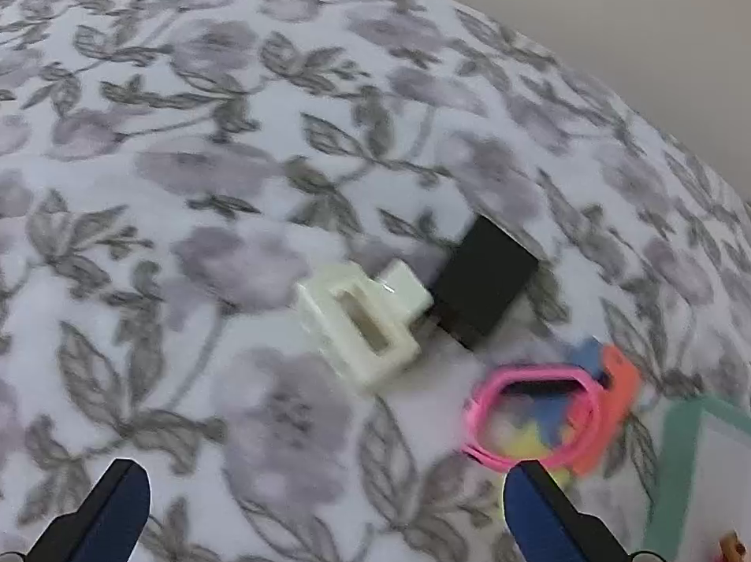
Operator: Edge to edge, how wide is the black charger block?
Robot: about 3.8 cm
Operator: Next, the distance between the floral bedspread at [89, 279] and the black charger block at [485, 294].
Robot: about 18.9 cm
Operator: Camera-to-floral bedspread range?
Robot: about 21.8 cm
